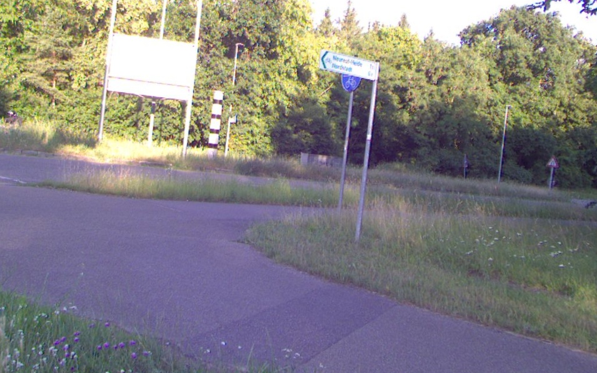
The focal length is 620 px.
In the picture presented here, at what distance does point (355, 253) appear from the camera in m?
8.18

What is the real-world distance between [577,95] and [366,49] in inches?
1059

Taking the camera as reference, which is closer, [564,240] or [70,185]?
[564,240]

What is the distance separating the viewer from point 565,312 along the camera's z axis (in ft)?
20.9

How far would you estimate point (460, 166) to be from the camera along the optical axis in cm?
6433

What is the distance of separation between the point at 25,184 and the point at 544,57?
6977 centimetres

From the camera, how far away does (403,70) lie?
74.8m

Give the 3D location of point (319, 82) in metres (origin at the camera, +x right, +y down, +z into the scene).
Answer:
(1.99, -10.05, 61.17)

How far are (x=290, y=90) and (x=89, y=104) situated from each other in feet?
58.8

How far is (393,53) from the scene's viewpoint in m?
74.8

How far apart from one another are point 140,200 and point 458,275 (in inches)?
269

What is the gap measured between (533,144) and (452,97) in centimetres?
1344

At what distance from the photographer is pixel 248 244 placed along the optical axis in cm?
826

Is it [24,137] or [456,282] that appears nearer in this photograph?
[456,282]

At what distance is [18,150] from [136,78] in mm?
5484

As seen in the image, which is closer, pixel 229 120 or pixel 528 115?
pixel 229 120

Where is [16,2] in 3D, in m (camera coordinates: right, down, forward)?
(-22.59, -14.16, 47.51)

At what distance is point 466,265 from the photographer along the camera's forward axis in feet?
26.8

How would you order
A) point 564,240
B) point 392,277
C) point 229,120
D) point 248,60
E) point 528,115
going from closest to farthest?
point 392,277
point 564,240
point 229,120
point 248,60
point 528,115

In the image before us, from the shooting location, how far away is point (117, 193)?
40.5 ft

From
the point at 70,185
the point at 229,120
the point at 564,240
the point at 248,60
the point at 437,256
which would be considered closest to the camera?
the point at 437,256

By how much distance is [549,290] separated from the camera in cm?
774

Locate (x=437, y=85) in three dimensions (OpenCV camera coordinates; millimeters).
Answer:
(14747, -10431, 66507)
